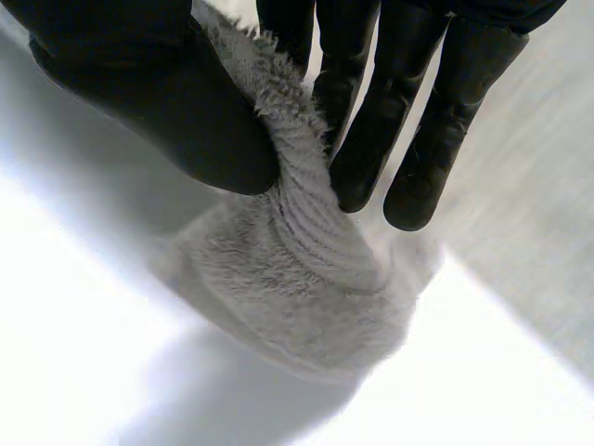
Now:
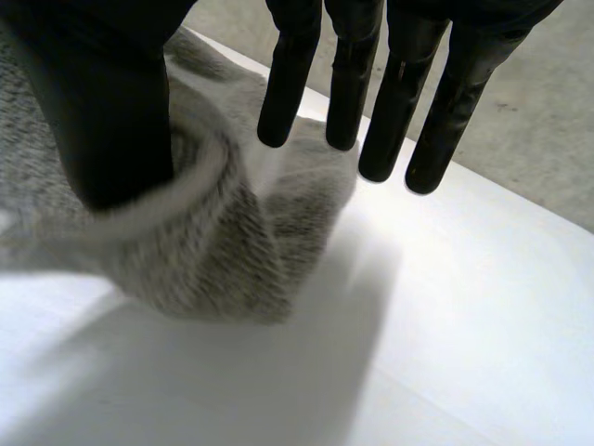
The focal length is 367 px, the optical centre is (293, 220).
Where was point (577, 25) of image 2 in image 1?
out of view
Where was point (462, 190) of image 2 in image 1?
[493, 376]
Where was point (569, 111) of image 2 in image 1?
out of view
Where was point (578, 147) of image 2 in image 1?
out of view
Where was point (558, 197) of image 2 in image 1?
out of view
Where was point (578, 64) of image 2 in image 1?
out of view
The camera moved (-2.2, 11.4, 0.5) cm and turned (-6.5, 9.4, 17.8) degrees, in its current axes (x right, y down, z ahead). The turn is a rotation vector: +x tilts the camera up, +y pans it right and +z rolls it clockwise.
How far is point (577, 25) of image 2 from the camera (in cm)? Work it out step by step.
Same point in image 1: out of view, so can't triangulate
Estimated depth ~ 50.1 cm
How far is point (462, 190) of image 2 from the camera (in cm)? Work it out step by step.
Same point in image 1: (493, 376)
Lens distortion: small
Without the rotation = (493, 376) rotated by (6.5, -9.4, -17.8) degrees = (444, 268)
Parallax in y = 268 - 190 = 78 px
Pixels from centre = 268 - 220 = 48 px
Depth = (focal length * move down - pixels from centre * move ahead) / parallax = (367 * 11.4 - 48 * 0.5) / 78 = (4183.8 - 24) / 78 = 4159.8 / 78 = 53.3 cm
